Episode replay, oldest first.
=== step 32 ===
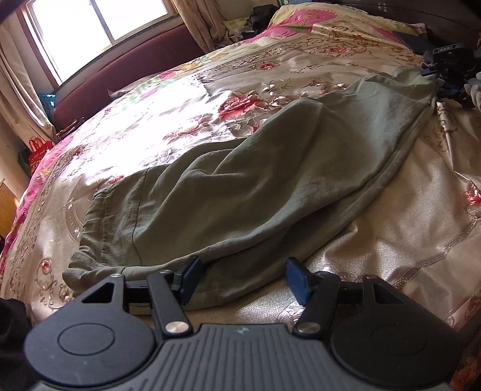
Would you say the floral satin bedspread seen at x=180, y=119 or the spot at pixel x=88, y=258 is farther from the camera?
The floral satin bedspread seen at x=180, y=119
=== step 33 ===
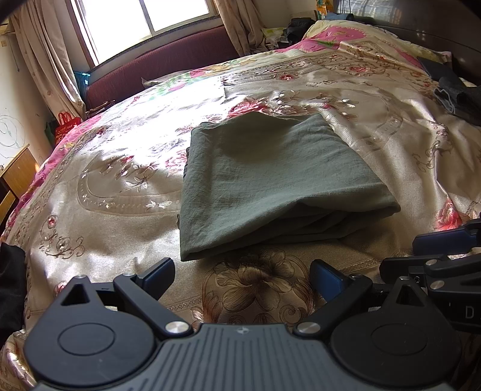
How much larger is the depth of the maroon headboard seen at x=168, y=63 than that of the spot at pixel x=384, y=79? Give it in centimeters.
124.2 centimeters
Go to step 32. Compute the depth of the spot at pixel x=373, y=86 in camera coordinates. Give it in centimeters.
31.6 centimeters
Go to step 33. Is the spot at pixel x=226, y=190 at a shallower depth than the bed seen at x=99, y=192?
Yes
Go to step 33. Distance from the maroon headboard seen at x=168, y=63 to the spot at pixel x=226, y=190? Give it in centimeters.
214.6 centimeters
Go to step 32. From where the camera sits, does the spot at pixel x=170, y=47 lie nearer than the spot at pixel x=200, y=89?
No
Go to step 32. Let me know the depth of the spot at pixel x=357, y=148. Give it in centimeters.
21.9 centimeters
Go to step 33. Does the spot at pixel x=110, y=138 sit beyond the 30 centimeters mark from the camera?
Yes
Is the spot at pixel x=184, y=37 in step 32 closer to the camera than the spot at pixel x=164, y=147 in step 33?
No
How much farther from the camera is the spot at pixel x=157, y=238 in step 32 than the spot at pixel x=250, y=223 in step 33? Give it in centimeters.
5.0 centimeters
